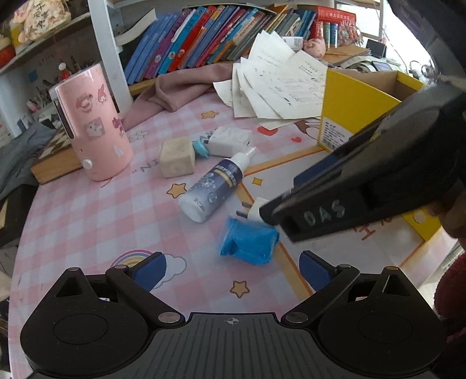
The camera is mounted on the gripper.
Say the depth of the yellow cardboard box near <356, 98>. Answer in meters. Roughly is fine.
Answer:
0.20
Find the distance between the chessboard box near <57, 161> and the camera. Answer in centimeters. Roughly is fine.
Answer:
29
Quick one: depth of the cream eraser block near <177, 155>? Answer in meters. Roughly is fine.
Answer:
0.26
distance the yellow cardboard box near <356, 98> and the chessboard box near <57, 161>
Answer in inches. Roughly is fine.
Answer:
19
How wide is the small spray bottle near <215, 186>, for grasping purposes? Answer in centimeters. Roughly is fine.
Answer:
3
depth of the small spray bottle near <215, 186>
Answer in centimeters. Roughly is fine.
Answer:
22
